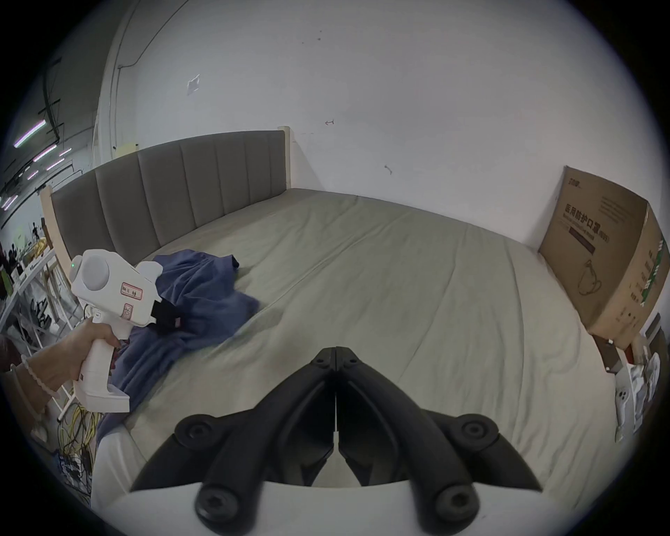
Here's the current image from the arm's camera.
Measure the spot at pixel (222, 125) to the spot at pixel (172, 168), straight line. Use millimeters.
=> That's roughly 1006 millimeters.
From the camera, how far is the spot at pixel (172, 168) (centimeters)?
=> About 46.8 centimeters from the camera.
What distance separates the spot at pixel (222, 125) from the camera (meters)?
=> Its depth is about 1.081 meters.
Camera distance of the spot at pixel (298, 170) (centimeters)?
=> I'd estimate 107.1 centimeters.
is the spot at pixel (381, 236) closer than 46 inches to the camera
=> yes
